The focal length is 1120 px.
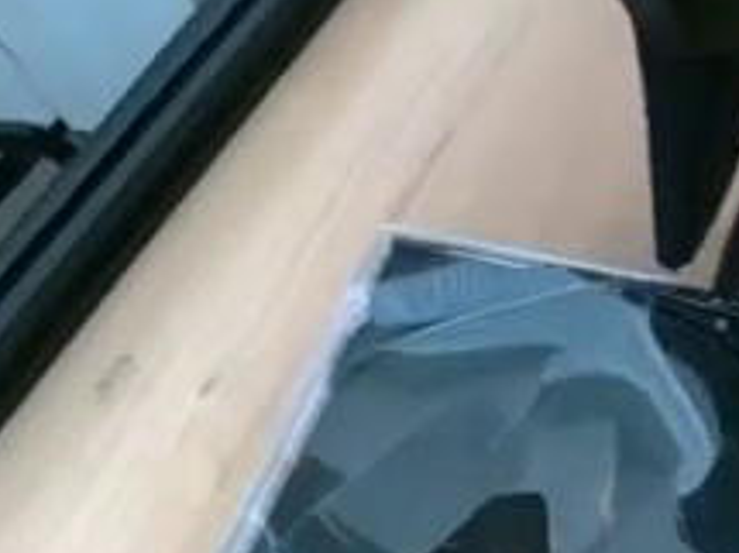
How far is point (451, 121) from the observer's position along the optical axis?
0.322 m

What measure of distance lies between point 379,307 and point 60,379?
8.7 cm

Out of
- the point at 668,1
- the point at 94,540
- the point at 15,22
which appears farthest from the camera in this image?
the point at 15,22

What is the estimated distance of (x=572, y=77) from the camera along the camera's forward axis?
321 millimetres

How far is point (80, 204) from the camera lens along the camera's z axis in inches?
13.07

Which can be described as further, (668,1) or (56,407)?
(56,407)

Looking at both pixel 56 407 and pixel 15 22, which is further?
pixel 15 22

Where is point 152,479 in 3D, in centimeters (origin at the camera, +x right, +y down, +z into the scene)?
(-5.0, 4.9, 27.5)

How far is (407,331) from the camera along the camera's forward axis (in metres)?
0.277

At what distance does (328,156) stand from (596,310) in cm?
10.2

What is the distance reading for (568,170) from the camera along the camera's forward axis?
29.8 centimetres

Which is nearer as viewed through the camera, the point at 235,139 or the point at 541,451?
the point at 541,451

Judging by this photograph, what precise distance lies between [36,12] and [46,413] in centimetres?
125.8

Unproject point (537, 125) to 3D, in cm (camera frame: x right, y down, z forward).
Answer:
(4.8, -4.2, 31.2)

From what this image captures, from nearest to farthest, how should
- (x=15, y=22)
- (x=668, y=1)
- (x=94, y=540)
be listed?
(x=668, y=1) → (x=94, y=540) → (x=15, y=22)

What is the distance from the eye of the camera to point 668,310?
0.842 feet

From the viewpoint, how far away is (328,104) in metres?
0.342

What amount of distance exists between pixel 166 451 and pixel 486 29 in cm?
16.0

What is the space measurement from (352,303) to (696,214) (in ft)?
0.312

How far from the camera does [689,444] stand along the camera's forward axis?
0.234 m

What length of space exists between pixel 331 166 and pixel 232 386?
0.074 meters

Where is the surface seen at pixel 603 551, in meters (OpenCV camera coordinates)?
(0.049, 0.057, 0.225)

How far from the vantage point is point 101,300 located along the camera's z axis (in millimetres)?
320
